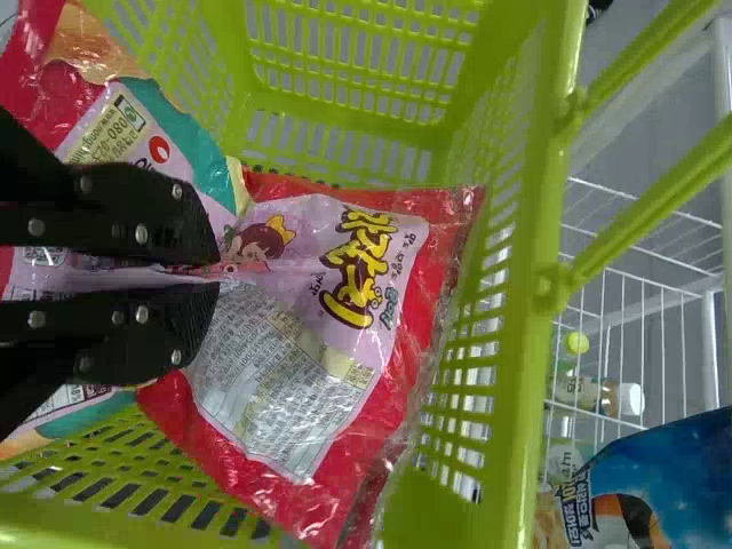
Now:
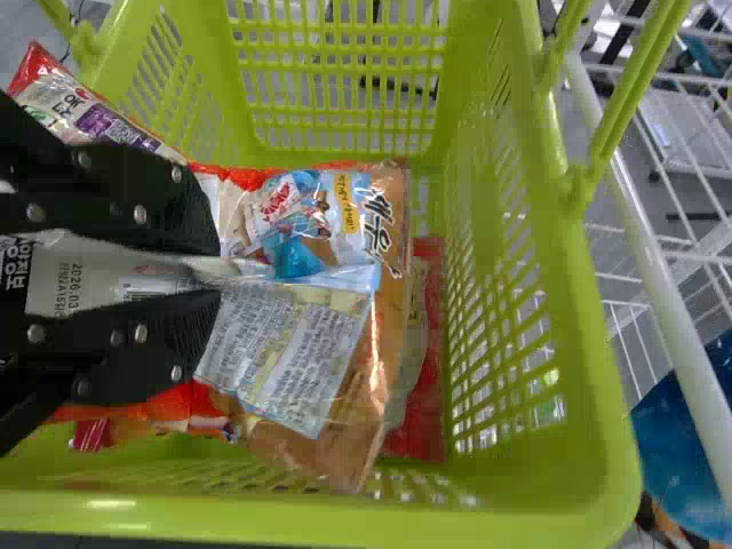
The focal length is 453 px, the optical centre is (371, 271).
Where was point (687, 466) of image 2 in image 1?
[695, 501]
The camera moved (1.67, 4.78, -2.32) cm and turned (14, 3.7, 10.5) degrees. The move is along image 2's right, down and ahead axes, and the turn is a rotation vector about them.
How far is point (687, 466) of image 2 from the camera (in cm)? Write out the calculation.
Same point in image 1: (695, 501)
Lens distortion: small
With the camera's turn undone = (695, 501) rotated by (-14, -3.7, -10.5) degrees = (747, 573)
Shift in y = 573 - 466 = 107 px
Pixels from centre = 573 - 271 = 302 px
Depth = (focal length × move down - pixels from centre × move ahead) / shift = (453 × 4.78 - 302 × (-2.32)) / 107 = (2165.34 - (-700.64)) / 107 = 2865.98 / 107 = 26.8 cm
